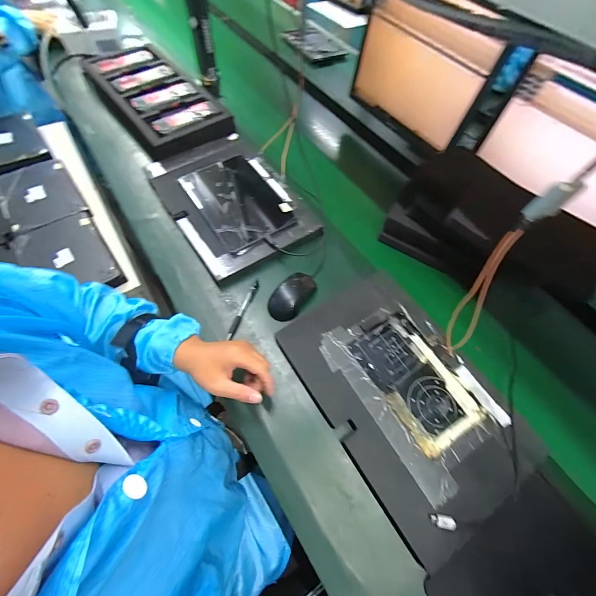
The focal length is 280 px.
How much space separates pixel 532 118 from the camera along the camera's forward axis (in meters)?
0.509

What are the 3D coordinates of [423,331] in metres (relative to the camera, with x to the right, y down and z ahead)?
(0.229, 0.062, 0.516)

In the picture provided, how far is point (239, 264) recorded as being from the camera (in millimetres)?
560

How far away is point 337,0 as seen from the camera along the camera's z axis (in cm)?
126.0

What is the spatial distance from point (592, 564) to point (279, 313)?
0.547 meters

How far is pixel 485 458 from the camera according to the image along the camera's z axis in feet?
1.373

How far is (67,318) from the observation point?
0.366 meters

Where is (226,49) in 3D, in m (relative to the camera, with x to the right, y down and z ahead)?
(-0.274, -0.955, 1.086)

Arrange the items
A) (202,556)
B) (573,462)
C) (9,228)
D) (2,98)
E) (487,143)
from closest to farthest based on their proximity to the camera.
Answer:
(202,556) → (573,462) → (487,143) → (9,228) → (2,98)

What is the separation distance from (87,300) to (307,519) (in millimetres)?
445

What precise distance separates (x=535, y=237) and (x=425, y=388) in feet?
1.264

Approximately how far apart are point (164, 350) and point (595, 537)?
2.091 feet

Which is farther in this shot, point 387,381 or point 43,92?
point 43,92

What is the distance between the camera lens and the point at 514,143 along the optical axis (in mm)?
552

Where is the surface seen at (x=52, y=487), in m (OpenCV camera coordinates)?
(-0.179, 0.138, 0.205)

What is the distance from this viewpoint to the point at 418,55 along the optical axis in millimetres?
638

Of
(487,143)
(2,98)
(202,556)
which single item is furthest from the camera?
(2,98)

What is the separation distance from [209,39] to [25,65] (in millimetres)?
769

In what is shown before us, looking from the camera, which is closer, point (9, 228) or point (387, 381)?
point (387, 381)

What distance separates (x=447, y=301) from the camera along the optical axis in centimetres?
58.3

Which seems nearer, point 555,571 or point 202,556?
point 202,556

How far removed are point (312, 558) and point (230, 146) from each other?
0.833 metres

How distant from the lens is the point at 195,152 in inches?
26.98
